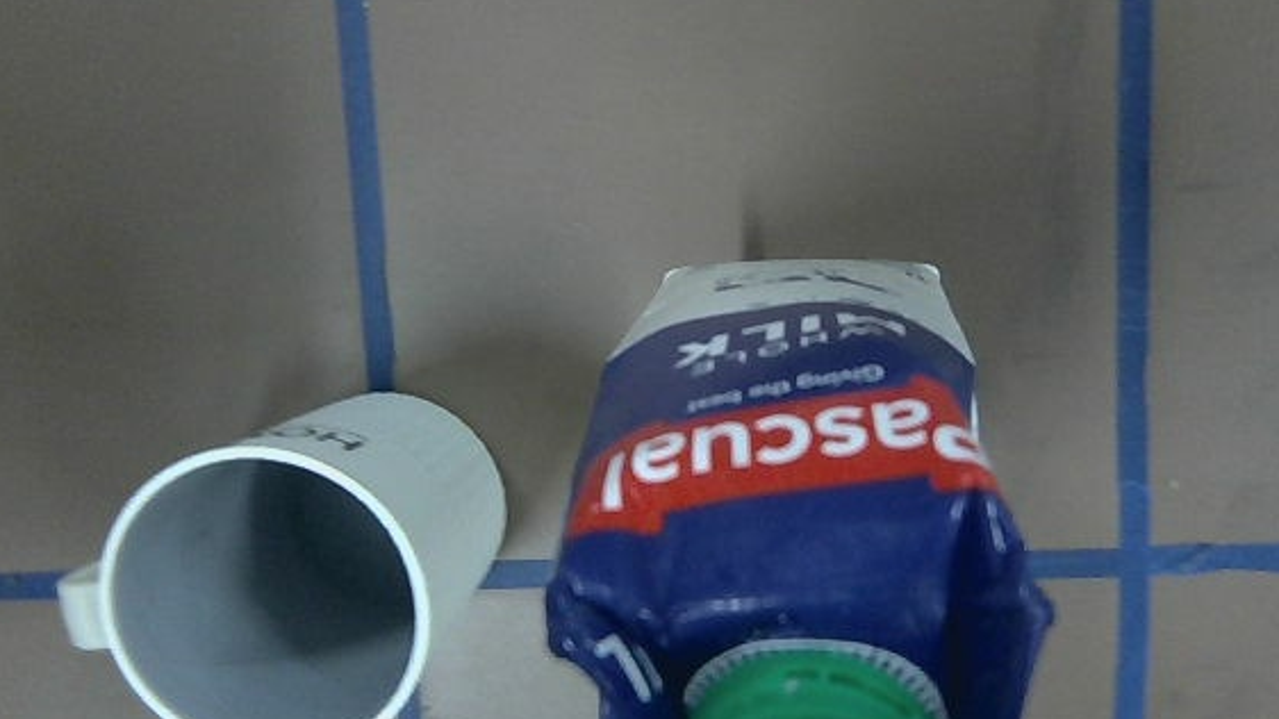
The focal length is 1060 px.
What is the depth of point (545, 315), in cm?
34.5
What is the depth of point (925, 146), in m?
0.330
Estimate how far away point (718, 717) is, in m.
0.122
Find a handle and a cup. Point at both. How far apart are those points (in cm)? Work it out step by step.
Handle: at (76, 585), depth ≈ 28.2 cm
Cup: at (278, 583), depth ≈ 34.0 cm
Offset in the image plane ≈ 3.3 cm
Depth offset = 34.0 - 28.2 = 5.8 cm
Straight-line distance = √(offset in the image plane² + depth offset²) = √(3.3² + 5.8²) = 6.7 cm
